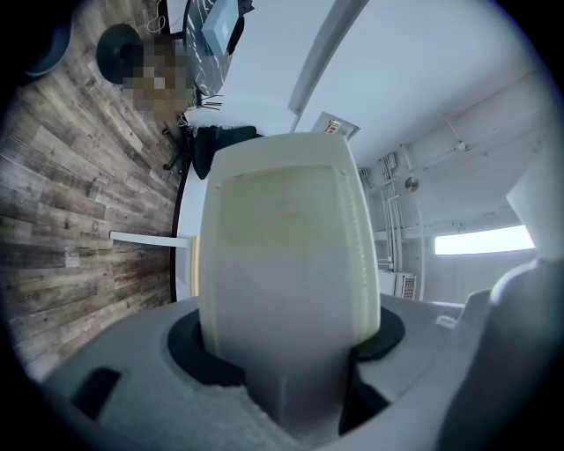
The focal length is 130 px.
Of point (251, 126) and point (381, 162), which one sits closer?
point (251, 126)

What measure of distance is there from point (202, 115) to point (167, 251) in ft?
5.877

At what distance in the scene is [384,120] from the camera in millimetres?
1197

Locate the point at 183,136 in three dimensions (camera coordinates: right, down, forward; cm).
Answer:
(-133.3, -114.7, 129.6)

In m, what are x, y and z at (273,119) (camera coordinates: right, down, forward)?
(-0.155, -1.329, 1.434)

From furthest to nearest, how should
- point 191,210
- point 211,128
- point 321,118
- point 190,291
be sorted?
point 191,210 > point 321,118 > point 211,128 > point 190,291

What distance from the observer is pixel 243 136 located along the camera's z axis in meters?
1.565

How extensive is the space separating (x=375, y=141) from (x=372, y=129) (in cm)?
28.5

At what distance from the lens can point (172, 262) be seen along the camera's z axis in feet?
4.643

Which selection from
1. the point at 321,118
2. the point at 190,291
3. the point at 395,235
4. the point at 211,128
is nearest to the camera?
the point at 190,291

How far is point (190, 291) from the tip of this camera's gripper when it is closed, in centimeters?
89.1

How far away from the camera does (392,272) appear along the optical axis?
164.0 cm

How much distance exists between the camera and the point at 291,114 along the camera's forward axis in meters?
1.371

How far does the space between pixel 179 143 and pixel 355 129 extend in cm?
229.2

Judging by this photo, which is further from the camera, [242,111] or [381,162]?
[381,162]

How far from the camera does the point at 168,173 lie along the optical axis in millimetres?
1252

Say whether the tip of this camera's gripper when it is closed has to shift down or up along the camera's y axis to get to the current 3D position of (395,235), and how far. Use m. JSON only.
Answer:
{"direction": "down", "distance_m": 0.143}

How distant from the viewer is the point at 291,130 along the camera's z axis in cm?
161.6

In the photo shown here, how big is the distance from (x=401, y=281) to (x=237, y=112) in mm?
3130

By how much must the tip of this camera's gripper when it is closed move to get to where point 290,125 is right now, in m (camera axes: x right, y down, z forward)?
(0.052, -1.356, 1.418)

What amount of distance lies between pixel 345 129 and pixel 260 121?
1.153m

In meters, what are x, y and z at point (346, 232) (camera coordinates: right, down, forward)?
(0.035, 0.005, 0.072)

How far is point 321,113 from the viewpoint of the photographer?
1255mm

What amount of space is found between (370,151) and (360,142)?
31.0 cm

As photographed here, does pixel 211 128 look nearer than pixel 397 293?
Yes

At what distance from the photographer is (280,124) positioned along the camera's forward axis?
1.516 metres

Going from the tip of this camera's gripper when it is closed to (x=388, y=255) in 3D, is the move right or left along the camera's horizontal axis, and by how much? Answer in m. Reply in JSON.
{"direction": "right", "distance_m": 1.737}
